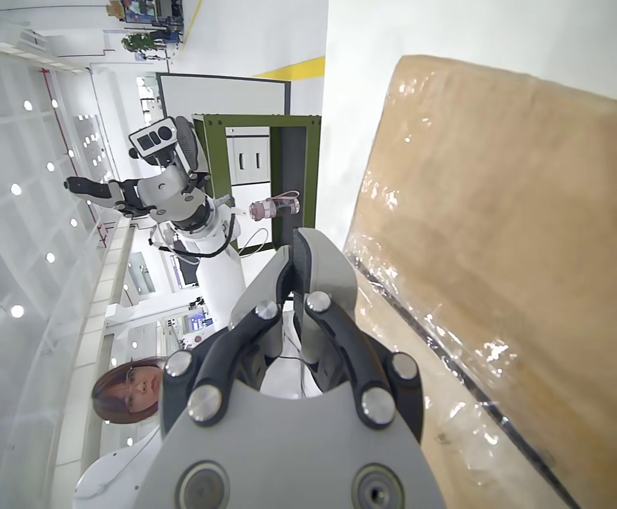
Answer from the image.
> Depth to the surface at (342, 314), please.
0.079m.
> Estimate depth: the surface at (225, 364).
0.064m.
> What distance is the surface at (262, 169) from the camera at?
1.764m.
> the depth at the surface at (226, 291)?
0.406m.
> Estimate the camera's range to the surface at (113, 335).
4.461m.
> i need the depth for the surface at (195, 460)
0.044m.
